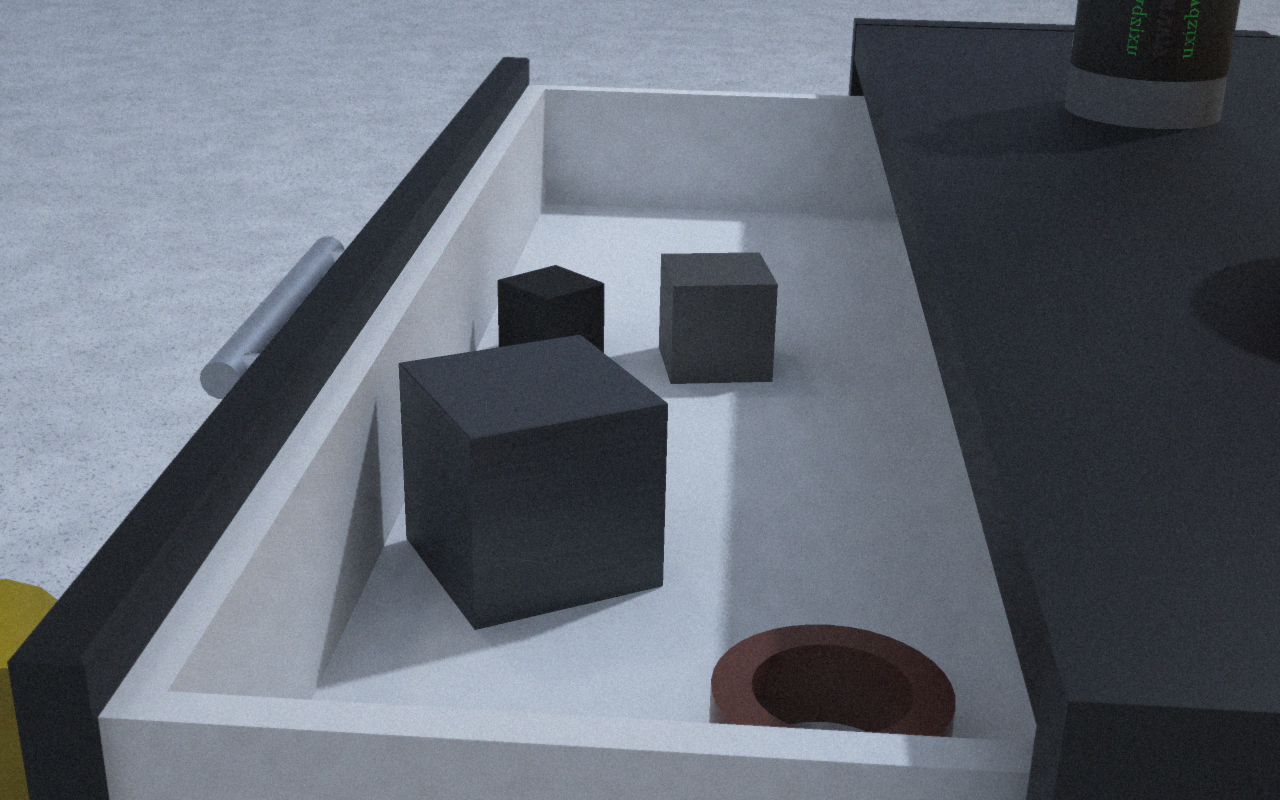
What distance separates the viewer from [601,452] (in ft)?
1.182

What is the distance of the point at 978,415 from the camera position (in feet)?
0.938

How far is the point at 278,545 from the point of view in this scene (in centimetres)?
30.6

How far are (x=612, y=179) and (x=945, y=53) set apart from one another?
155mm

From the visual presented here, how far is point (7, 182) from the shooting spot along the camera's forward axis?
1.988 m

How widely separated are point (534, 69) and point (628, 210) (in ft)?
6.886

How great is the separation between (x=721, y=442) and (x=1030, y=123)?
0.149 meters

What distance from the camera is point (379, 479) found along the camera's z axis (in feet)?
1.282

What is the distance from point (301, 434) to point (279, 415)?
0.41 inches

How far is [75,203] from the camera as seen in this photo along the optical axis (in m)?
1.907

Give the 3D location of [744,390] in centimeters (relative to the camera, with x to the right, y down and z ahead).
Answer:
(3.3, -0.3, 49.9)

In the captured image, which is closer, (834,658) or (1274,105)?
(834,658)

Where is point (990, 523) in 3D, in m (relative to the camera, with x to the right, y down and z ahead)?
(0.060, 0.021, 0.267)

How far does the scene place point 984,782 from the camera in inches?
9.20

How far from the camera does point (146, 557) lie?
264mm

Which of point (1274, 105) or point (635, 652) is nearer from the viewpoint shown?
point (635, 652)

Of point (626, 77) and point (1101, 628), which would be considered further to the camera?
point (626, 77)
